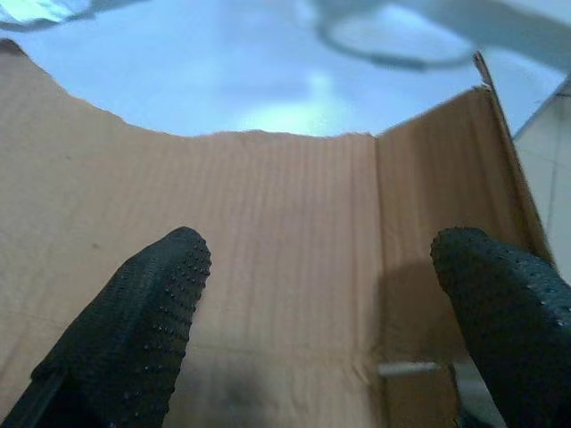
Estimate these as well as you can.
<question>How far into the scene is the point at 282,391, counting from the camera? Tell me briefly.</question>
<answer>Depth: 10.0 cm.</answer>
<question>From where this photo was taken, how far away is the point at 133,275? Tell me briefly.</question>
<answer>7.1 cm or so.</answer>
<question>For this image, determine the depth of the point at 366,222. Tell me briefly.</question>
<answer>13.5 cm, roughly.</answer>
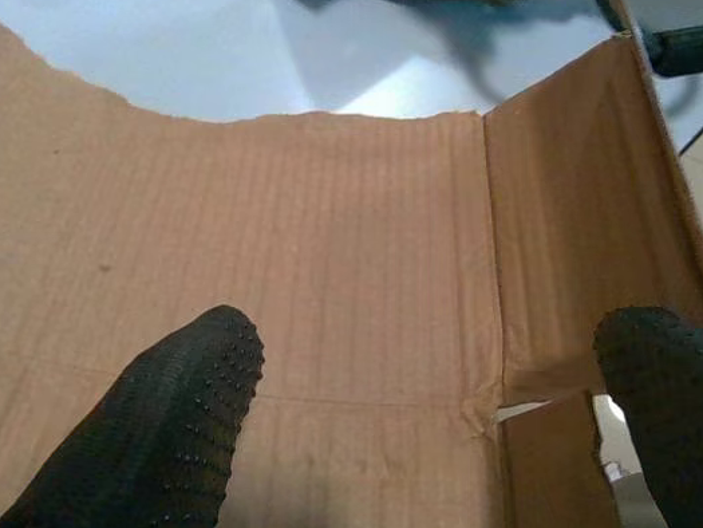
<question>How far into the scene is the point at 189,142, counting from the camera? Tell me briefly.</question>
<answer>Depth: 16.3 cm.</answer>
<question>From where this photo was taken, how far away is the point at 660,236? Tell me briefly.</question>
<answer>10.5 cm or so.</answer>
<question>For this image, determine the depth of the point at 526,342. Tell me briefly.</question>
<answer>12.8 cm, roughly.</answer>
